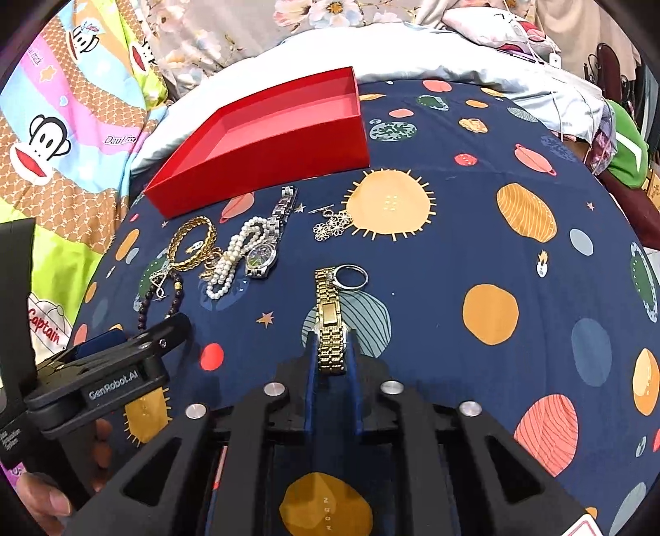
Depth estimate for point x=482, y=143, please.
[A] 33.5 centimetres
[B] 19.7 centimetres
[B] 19.7 centimetres
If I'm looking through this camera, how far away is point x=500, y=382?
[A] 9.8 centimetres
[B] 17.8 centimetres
[A] 9.8 centimetres
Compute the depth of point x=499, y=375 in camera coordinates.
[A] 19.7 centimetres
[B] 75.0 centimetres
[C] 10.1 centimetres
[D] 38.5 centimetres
[C] 10.1 centimetres
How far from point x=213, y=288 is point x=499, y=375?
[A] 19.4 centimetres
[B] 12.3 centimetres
[A] 19.4 centimetres
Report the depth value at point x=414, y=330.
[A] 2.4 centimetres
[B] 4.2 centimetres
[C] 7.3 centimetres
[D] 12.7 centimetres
[D] 12.7 centimetres
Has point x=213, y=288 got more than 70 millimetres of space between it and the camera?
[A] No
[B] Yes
[B] Yes
